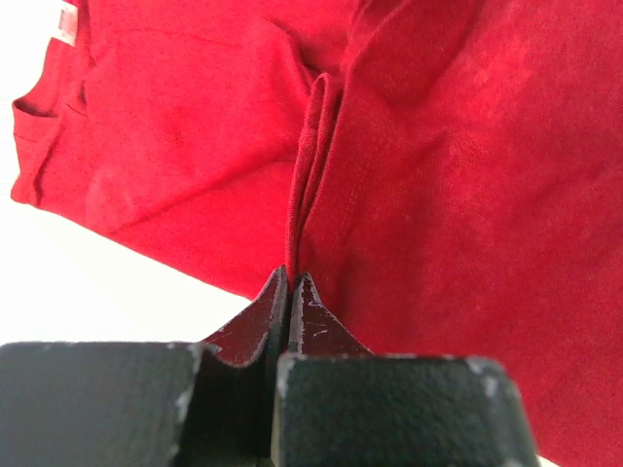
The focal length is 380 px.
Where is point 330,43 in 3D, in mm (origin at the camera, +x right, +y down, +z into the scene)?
(11, -100, 197)

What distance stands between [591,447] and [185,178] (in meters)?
0.242

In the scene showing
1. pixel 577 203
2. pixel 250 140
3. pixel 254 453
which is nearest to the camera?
pixel 254 453

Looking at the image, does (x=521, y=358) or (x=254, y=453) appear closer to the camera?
(x=254, y=453)

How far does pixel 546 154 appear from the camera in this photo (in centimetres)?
16.5

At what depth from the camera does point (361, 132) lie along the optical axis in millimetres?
161

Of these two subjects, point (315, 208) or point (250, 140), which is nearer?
point (315, 208)

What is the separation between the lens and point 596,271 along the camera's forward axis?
0.160 metres

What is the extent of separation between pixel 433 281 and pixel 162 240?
0.174 m

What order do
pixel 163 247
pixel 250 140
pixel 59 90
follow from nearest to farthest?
1. pixel 250 140
2. pixel 163 247
3. pixel 59 90

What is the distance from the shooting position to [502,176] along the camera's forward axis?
0.559 ft

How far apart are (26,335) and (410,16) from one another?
0.370 metres

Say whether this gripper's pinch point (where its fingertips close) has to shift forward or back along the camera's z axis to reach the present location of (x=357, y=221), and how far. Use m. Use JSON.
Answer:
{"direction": "forward", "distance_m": 0.022}

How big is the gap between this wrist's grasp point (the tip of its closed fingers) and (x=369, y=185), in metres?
0.055

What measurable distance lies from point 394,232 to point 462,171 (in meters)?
0.042

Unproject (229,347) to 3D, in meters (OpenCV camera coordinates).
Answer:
(-0.016, 0.022, 0.076)

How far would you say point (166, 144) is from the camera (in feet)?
0.787

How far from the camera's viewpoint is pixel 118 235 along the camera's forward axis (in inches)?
10.51

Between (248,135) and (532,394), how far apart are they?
0.185m

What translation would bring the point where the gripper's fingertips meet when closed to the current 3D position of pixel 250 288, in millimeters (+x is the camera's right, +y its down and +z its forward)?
(-29, 13, 74)

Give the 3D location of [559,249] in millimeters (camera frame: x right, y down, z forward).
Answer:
(108, 6, 164)

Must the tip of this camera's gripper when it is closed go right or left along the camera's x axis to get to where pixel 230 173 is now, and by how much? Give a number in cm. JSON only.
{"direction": "left", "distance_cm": 4.1}

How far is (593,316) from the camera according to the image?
16.0cm

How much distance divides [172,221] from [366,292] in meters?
0.140

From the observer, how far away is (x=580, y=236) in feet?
0.531

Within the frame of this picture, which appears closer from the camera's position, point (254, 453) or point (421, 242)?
point (254, 453)

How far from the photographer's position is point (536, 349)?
16.5cm
